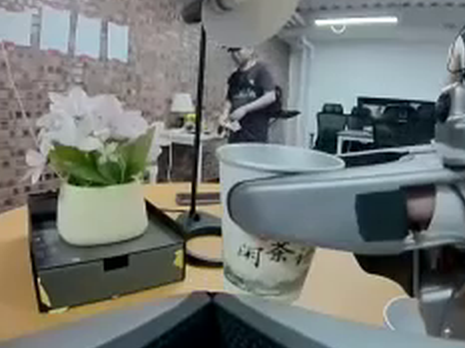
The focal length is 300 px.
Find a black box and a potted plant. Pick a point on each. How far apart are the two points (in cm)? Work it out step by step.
Black box: at (72, 275), depth ~ 31.7 cm
Potted plant: at (98, 145), depth ~ 32.4 cm
Difference across the image ~ 15.4 cm
Depth difference = 32.4 - 31.7 = 0.7 cm
Distance = sqrt(difference across the image**2 + depth difference**2) = sqrt(15.4**2 + 0.7**2) = 15.4 cm
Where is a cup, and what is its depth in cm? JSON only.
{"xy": [268, 269], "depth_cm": 15.7}
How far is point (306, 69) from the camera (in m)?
5.243
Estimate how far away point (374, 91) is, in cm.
478.5
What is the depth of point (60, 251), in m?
0.342
